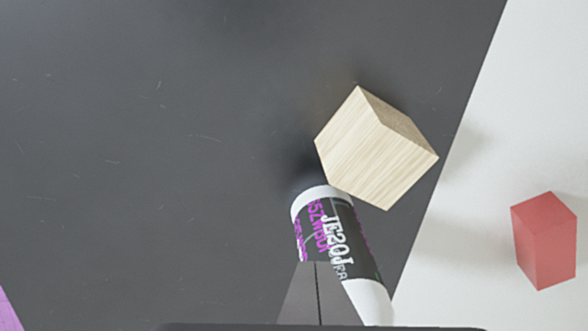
- Depth reading at the block at column 373, row 150, in mm? Reply in plain English.
- The block at column 373, row 150 is at a depth of 269mm.
- I want to know how far the block at column 373, row 150 is from the bottle at column 343, row 245. Give it in mm. Reply in plain English.
- A string stretched from the block at column 373, row 150 to the bottle at column 343, row 245 would measure 77mm.
- Where along the depth axis is the bottle at column 343, row 245, counting from the camera, in mm? Reply in plain English.
- From the viewpoint of this photo, the bottle at column 343, row 245 is 299mm away.
